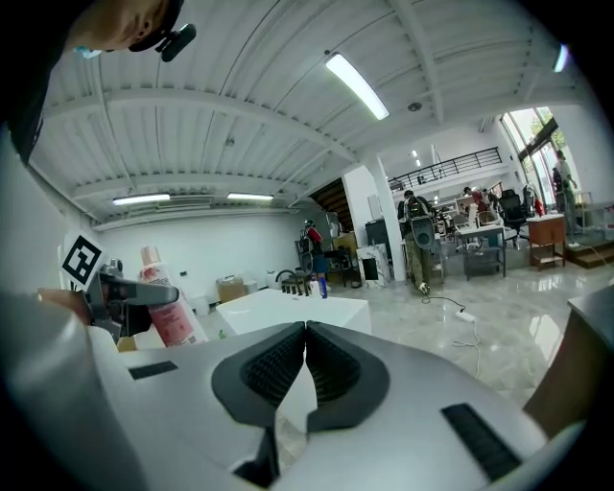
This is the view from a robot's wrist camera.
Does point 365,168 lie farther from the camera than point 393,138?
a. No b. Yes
b
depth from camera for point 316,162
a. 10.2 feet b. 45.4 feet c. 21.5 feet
a
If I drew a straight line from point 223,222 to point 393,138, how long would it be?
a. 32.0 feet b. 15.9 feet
b
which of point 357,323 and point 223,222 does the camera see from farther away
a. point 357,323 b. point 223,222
b
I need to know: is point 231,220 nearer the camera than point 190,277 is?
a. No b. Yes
a
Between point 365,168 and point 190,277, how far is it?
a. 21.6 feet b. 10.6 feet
a
